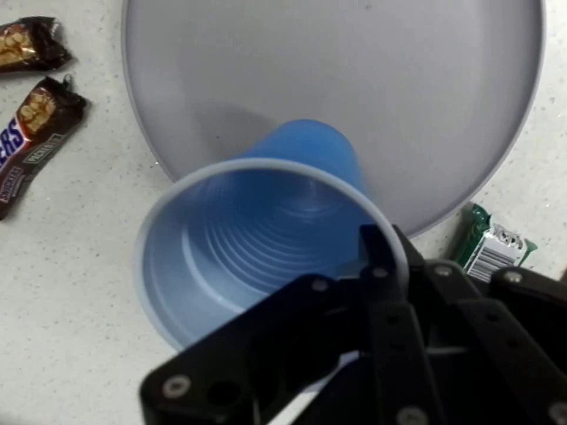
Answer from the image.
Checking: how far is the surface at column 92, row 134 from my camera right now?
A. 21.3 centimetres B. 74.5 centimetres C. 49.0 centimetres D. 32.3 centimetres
D
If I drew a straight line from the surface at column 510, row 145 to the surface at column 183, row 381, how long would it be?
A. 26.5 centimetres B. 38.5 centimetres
A
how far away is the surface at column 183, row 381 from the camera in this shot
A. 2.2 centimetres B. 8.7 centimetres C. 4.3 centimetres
B
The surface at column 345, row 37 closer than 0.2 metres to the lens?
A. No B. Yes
A
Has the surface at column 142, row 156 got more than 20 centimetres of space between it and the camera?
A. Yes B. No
A
